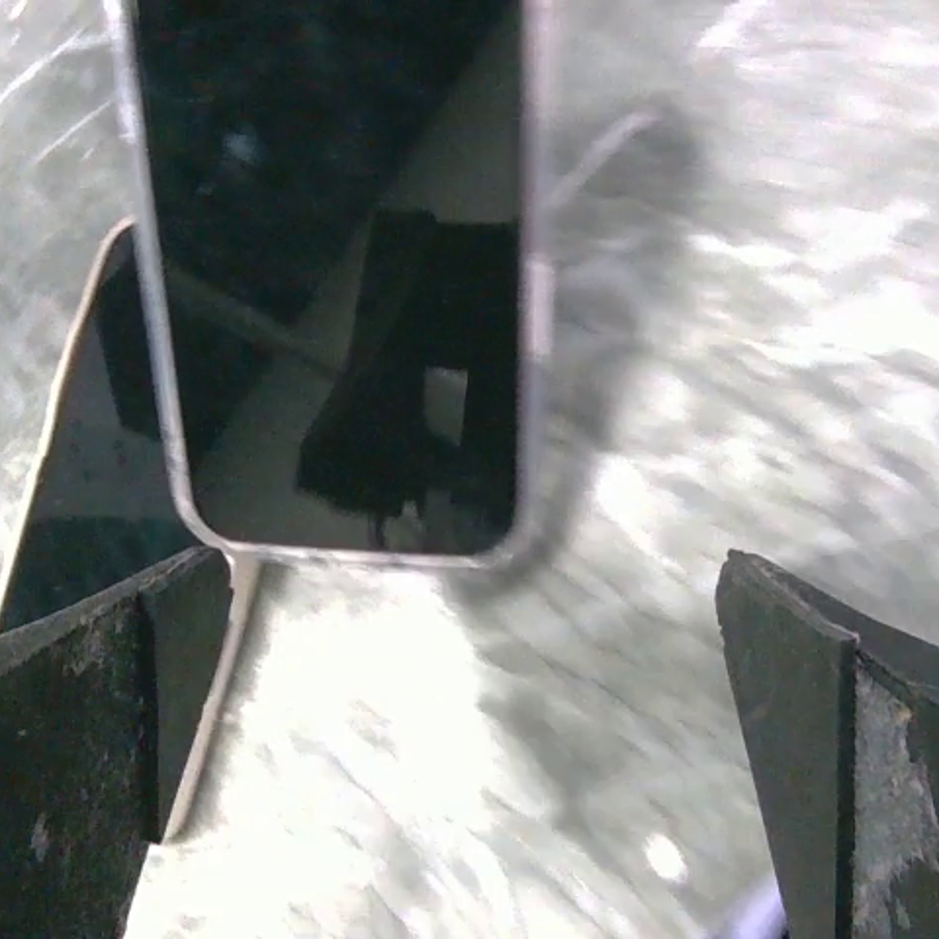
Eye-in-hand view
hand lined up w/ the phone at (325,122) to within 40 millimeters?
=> nope
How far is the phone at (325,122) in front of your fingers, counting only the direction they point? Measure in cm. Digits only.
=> 5.2
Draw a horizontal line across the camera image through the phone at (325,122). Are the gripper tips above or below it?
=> below
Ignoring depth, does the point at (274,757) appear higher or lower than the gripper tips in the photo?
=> lower
